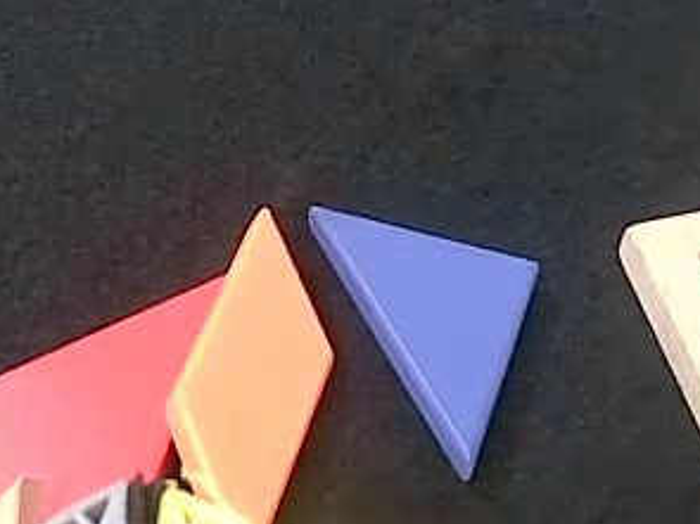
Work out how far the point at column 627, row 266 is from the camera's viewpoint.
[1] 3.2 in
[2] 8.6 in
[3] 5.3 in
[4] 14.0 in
2
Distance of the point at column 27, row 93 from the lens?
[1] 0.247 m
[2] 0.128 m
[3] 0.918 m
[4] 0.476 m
1
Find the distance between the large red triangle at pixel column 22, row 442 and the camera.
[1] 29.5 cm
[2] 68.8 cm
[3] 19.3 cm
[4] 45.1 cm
3
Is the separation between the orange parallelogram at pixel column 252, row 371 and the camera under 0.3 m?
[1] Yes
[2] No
1
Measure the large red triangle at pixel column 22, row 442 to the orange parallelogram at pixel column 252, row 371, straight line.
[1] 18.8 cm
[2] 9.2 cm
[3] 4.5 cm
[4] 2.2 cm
3
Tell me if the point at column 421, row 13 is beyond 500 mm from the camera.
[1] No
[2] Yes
1
